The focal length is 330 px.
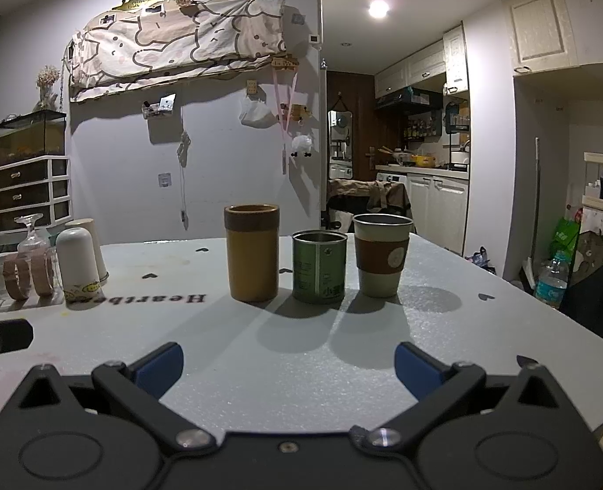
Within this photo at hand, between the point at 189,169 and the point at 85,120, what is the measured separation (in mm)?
562

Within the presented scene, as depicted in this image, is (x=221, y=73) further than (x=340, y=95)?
No

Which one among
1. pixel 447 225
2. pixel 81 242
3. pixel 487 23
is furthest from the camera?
pixel 447 225

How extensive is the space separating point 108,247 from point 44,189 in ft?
2.169

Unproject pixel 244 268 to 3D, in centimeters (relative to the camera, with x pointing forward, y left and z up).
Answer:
(41.5, 7.3, -3.0)

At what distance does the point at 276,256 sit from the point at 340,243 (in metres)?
0.086

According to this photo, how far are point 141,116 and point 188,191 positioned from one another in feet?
1.291

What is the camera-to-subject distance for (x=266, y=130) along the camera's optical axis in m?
1.288

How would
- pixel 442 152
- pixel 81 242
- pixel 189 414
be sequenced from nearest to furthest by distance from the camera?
pixel 189 414
pixel 81 242
pixel 442 152

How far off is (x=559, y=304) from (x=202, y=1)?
7.108 ft

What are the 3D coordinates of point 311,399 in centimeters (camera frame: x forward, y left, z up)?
(23.9, -0.8, -12.2)

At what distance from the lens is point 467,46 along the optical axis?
1.628 m

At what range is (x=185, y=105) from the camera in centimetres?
120.7

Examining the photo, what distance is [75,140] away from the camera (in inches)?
45.07

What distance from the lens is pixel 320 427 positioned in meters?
0.208

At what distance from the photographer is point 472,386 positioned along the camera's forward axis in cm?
7.1

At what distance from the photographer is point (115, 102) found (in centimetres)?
114.2

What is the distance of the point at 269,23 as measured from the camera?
111.8cm

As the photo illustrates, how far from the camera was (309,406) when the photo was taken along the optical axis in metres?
0.230

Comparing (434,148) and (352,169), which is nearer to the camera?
(434,148)

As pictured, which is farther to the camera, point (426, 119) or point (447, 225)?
point (426, 119)

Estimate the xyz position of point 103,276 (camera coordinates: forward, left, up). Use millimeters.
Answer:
(489, 343, -50)

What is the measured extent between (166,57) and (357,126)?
266.0cm
